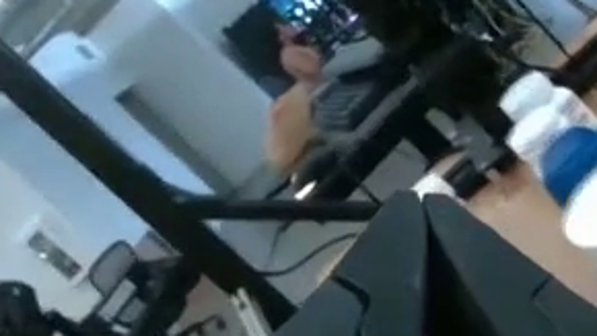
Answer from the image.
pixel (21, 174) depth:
482.6 centimeters.
